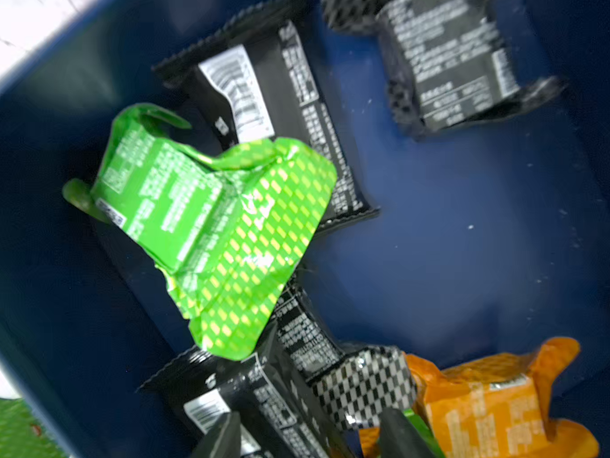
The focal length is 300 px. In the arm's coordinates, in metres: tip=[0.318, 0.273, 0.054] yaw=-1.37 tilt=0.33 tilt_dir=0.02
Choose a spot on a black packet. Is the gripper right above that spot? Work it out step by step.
Black packet: pixel (290, 453)
Where the gripper would land: (308, 417)
Gap right in the image ~ -0.007 m
Gap up in the image ~ -0.013 m
Image right, in the arm's axes = (cos(yaw), sin(yaw)) = (cos(-1.37), sin(-1.37)) = (0.199, -0.980)
Image up, in the arm's axes = (-sin(yaw), cos(yaw)) = (0.980, 0.199)
Move = gap right * image right + gap up * image up = -0.007 * (0.199, -0.980) + (-0.013) * (0.980, 0.199) = (-0.014, 0.004) m
Target = tip + move = (0.318, 0.273) + (-0.014, 0.004) = (0.304, 0.277) m
Length of the move = sqrt((-0.014)**2 + 0.004**2) = 0.015 m
Lined up (within 0.02 m)? 0.015 < 0.02, so yes
